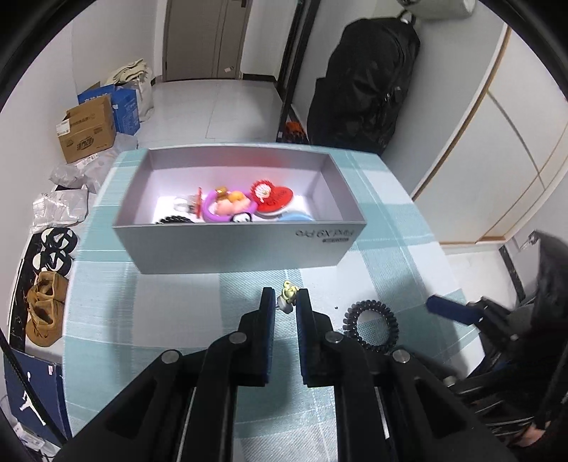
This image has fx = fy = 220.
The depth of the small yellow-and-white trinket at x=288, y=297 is 0.122 meters.
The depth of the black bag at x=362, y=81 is 0.353 meters.
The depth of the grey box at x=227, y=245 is 0.146 meters.
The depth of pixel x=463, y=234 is 0.712 meters.
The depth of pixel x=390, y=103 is 0.372 meters.
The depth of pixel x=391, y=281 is 0.205 meters.
